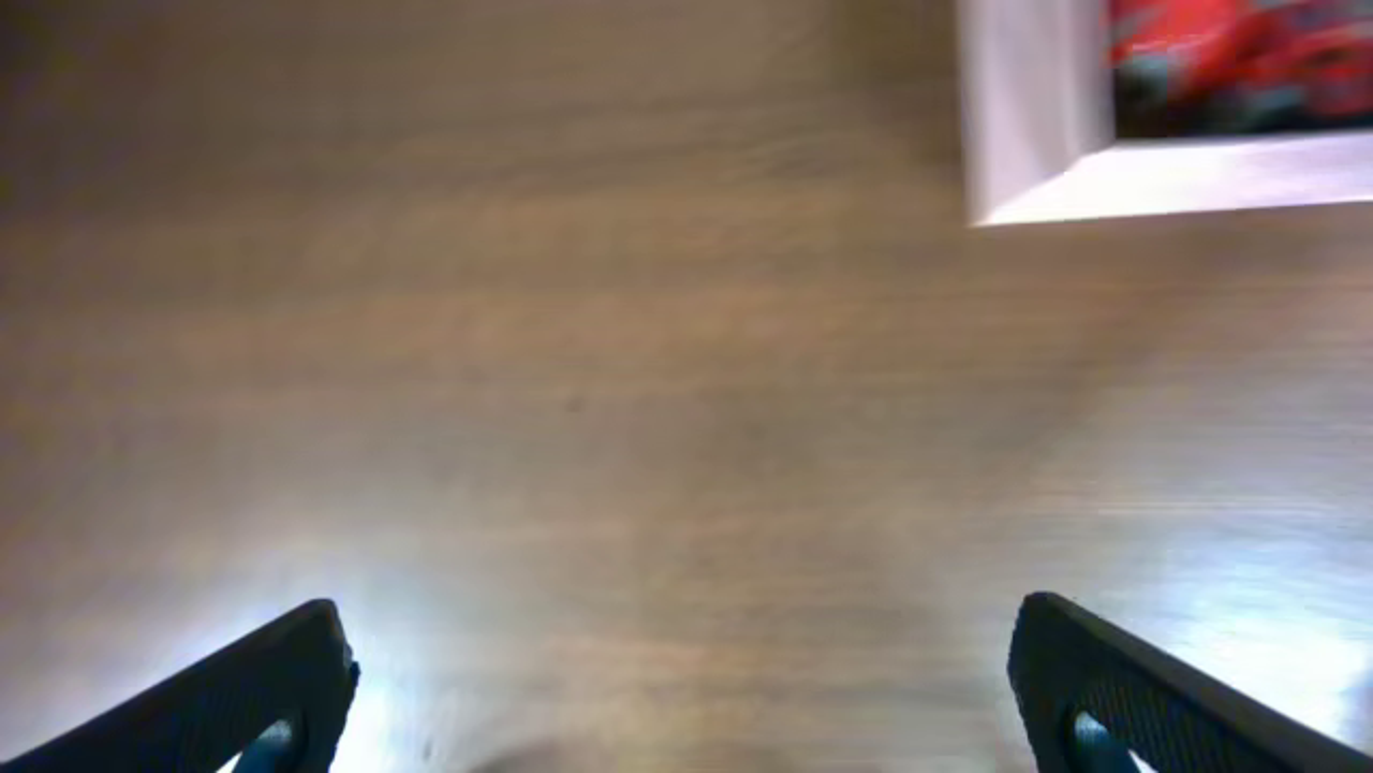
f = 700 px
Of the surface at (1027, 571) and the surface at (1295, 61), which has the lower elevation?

The surface at (1027, 571).

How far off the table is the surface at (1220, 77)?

4.7cm.

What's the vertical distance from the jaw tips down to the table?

24.6cm.

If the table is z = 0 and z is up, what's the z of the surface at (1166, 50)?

5.1cm.

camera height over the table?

34.1cm.

